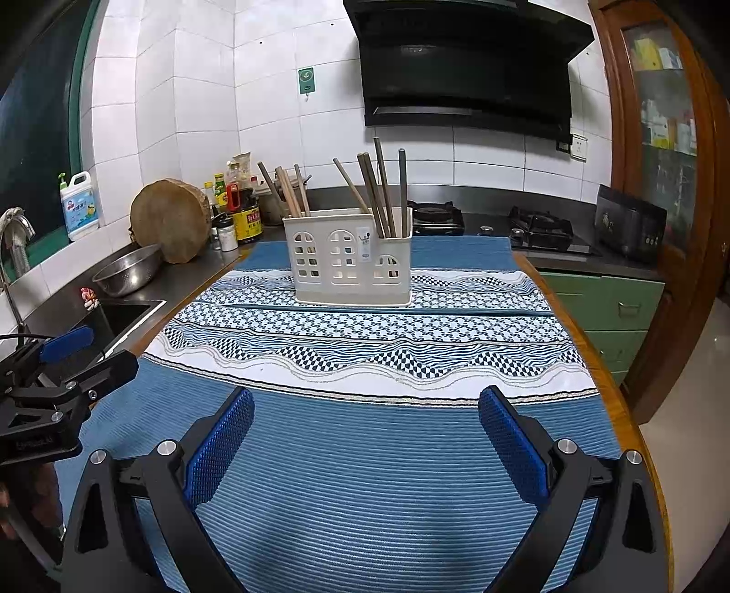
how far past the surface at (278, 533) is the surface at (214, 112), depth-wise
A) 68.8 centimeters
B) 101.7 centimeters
A) 68.8 centimeters
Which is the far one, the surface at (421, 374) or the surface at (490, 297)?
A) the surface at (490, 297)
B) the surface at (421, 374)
A) the surface at (490, 297)
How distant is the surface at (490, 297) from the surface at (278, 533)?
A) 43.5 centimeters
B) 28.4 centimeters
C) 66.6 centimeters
A) 43.5 centimeters
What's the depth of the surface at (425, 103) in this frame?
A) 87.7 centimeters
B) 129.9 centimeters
A) 87.7 centimeters
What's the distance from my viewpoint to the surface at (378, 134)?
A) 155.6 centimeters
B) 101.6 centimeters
B) 101.6 centimeters
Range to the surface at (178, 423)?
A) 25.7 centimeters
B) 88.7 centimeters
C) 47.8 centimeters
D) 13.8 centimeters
A) 25.7 centimeters
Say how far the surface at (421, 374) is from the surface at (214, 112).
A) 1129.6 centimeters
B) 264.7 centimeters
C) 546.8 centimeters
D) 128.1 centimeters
D) 128.1 centimeters
